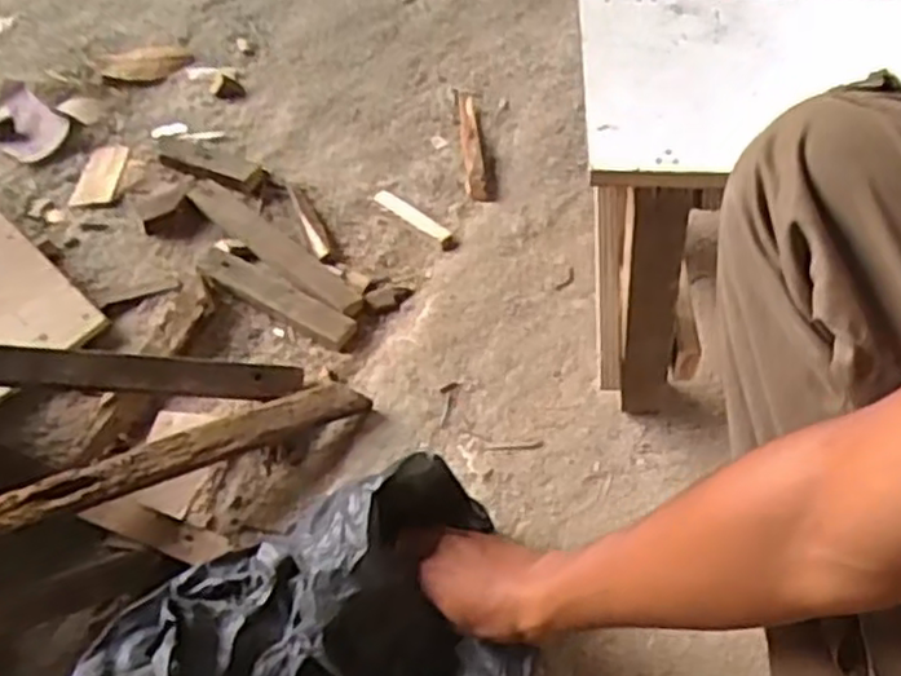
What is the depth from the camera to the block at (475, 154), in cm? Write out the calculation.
Edge pixels: (466, 92), (482, 202)
Real span across the view ≈ 12.3 cm
Apparent span = sqrt((482 - 466)^2 + (202 - 92)^2) = 111 px
Focal length ≈ 900 px
Depth = focal length * real span / apparent span = 900 * 12.3 / 111 = 99.7 cm
